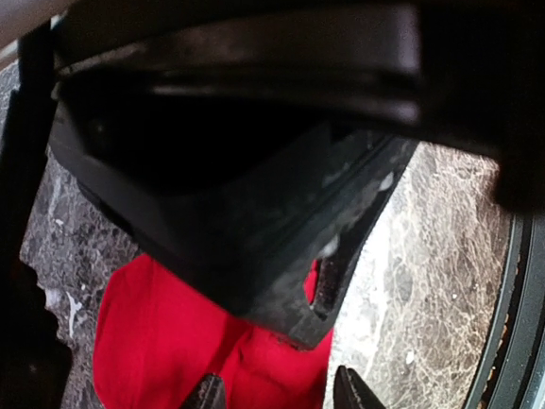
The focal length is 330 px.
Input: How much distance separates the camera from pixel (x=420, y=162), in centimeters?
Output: The camera is 13.5cm from pixel (x=420, y=162).
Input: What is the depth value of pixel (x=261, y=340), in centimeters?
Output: It's roughly 10.2cm from the lens.
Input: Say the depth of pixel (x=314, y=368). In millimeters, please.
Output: Pixel (x=314, y=368) sits about 105mm away.
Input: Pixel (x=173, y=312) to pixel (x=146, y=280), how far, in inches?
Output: roughly 0.6in
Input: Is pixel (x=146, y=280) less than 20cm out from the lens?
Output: Yes
